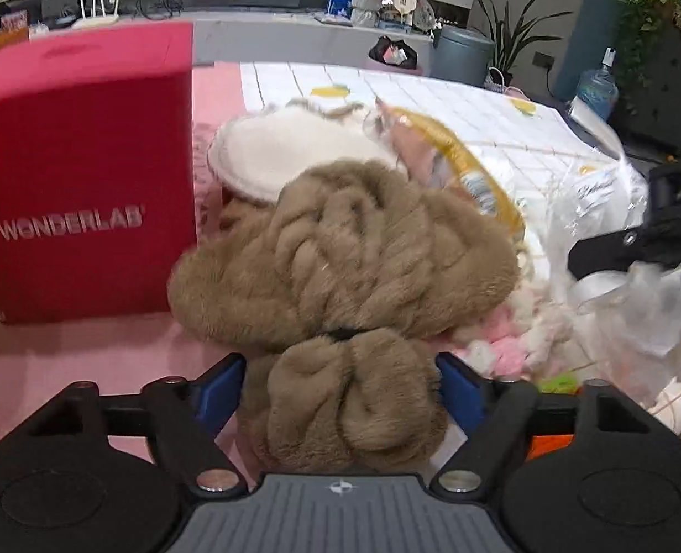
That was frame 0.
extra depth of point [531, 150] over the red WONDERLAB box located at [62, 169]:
337 mm
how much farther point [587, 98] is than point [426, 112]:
1545 mm
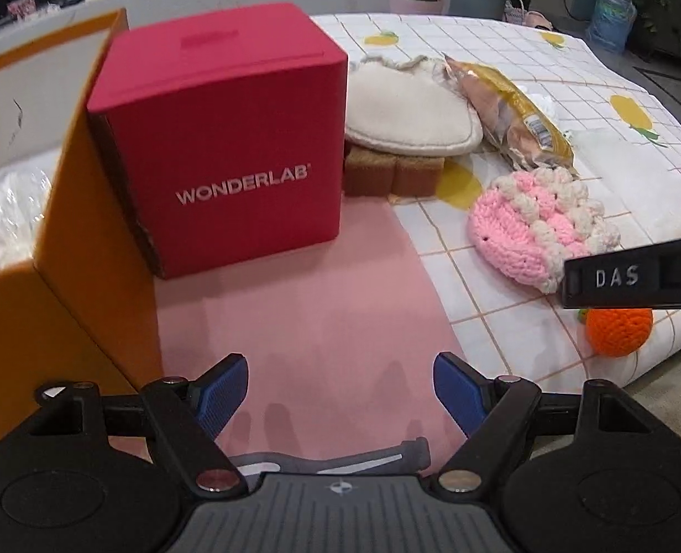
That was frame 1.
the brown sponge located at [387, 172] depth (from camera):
262 mm
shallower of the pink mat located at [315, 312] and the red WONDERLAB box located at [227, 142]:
the red WONDERLAB box
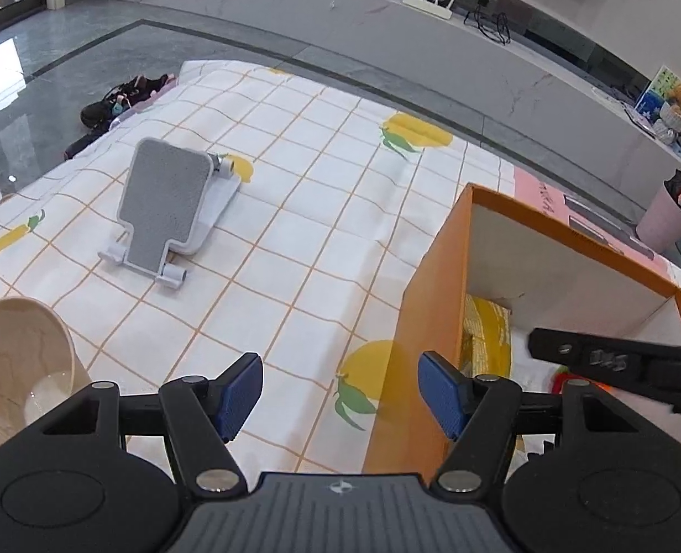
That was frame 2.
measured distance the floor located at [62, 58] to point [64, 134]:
573 mm
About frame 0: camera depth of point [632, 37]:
1776 mm
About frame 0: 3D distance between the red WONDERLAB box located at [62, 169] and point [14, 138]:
24 mm
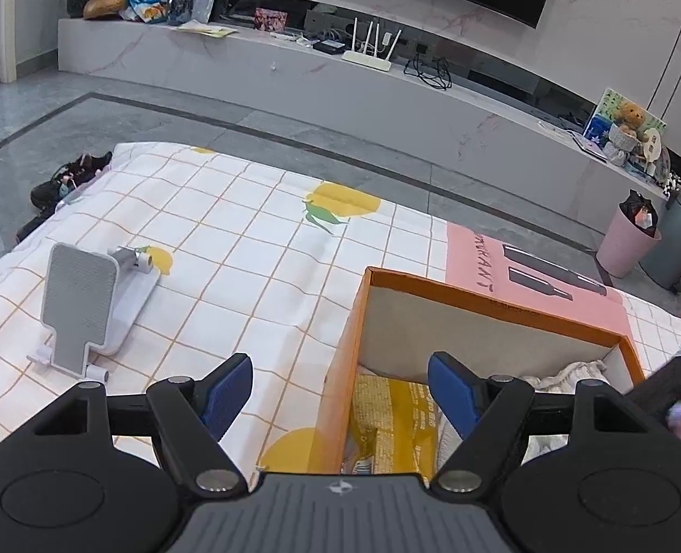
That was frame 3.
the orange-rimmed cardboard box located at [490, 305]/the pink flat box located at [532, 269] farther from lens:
the pink flat box
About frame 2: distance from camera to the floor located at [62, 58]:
1167 mm
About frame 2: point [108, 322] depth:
248 mm
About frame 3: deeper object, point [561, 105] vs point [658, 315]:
point [561, 105]
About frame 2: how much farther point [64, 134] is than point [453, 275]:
734 mm
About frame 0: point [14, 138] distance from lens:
107 mm
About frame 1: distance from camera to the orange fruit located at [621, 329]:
182 mm
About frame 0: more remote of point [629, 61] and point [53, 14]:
point [629, 61]
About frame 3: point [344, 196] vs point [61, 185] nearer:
point [344, 196]
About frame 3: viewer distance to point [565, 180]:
1499 mm
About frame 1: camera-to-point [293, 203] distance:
221 mm
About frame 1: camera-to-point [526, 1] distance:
1576 mm
